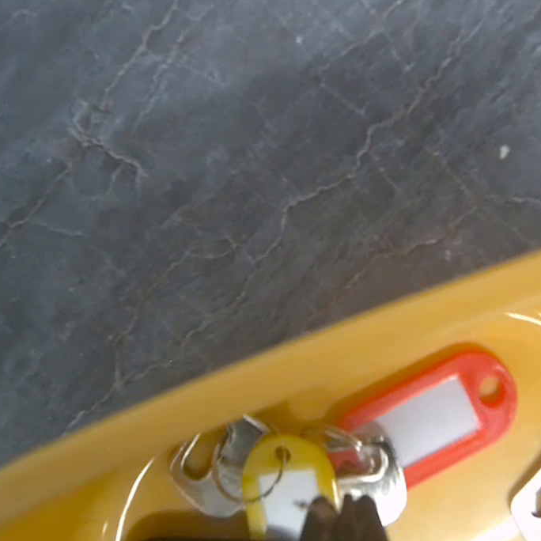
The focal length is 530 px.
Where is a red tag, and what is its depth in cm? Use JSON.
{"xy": [447, 413], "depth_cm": 12.8}
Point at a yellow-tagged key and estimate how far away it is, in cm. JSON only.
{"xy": [289, 468], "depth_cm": 12.2}
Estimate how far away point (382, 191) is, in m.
0.13
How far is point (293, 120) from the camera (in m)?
0.13
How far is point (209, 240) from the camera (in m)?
0.13
